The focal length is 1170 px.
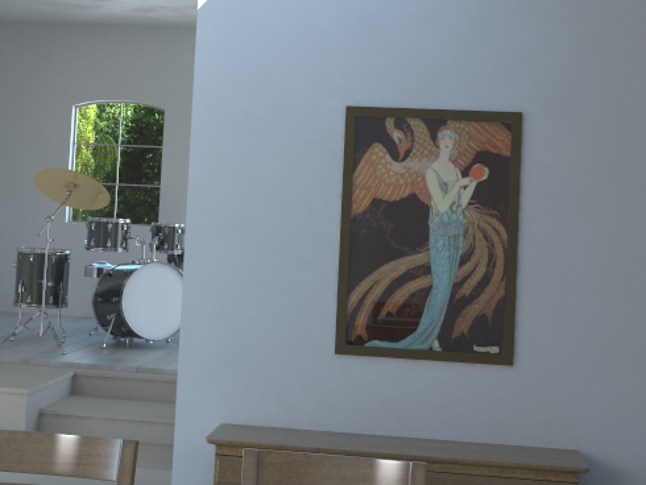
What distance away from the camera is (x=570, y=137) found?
4871mm

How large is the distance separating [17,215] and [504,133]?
25.8ft

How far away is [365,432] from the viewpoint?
4.97 meters

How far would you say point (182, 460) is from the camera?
505 centimetres

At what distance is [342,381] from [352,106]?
3.81 ft

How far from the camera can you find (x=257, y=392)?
5015 millimetres

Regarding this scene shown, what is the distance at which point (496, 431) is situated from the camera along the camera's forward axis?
492cm

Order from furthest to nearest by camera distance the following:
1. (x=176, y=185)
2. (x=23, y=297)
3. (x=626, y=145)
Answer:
(x=176, y=185), (x=23, y=297), (x=626, y=145)

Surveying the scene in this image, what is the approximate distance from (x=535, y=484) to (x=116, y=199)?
7845 millimetres

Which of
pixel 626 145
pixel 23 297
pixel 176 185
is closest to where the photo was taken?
pixel 626 145

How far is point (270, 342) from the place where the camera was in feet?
16.4

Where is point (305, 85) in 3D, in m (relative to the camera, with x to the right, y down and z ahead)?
(-0.08, -0.68, 4.98)

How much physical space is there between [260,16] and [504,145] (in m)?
1.18

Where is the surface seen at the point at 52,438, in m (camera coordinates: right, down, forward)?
(-0.72, 0.52, 3.12)

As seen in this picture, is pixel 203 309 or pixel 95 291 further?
pixel 95 291

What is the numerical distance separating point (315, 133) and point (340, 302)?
0.72 m

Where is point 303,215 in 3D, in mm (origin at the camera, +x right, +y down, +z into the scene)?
(-82, -117, 4986)

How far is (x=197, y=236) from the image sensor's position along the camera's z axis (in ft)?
16.5

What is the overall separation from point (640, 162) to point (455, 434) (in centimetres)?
135

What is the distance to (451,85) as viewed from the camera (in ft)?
16.1

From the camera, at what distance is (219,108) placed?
5.01 meters

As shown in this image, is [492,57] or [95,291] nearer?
[492,57]
